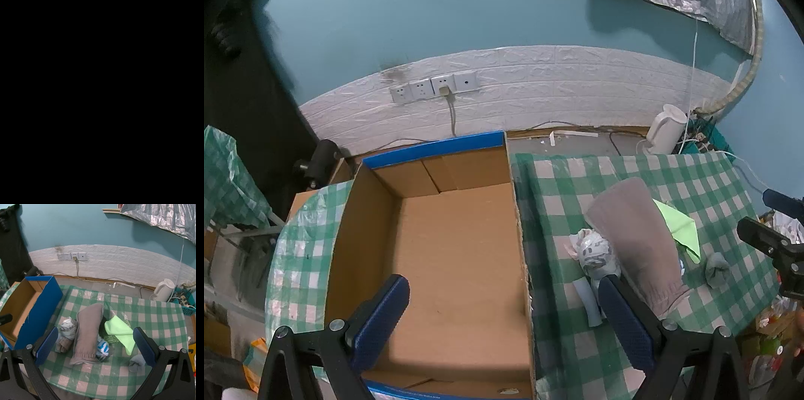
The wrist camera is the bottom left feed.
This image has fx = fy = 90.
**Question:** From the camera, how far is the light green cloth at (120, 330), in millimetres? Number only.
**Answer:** 301

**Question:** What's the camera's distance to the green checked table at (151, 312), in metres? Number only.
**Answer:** 0.351

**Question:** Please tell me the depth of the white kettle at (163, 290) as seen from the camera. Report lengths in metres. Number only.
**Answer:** 0.651

